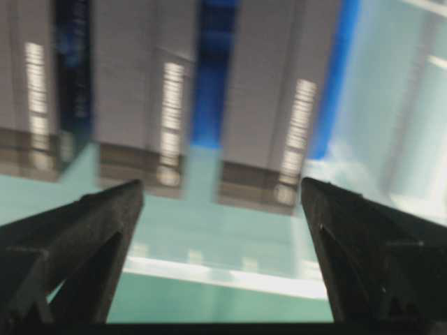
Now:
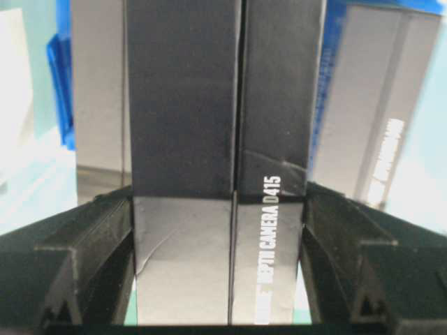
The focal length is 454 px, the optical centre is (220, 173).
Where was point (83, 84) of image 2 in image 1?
out of view
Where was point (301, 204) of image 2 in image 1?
moved
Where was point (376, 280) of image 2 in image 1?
on the gripper
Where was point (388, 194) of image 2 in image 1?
[304, 163]
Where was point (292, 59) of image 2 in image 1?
out of view
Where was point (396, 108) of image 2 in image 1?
[306, 67]
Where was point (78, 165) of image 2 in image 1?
out of view
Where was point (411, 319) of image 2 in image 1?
on the gripper
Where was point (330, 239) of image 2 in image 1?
on the gripper
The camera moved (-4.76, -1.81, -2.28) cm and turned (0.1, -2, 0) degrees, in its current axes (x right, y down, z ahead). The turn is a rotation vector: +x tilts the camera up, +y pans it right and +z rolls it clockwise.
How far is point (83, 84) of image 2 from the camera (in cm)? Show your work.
Match in image 1: out of view, so can't triangulate
Estimated depth: about 27.0 cm
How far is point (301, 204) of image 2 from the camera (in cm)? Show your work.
Match in image 1: it moved, so can't triangulate
Estimated depth: about 13.2 cm
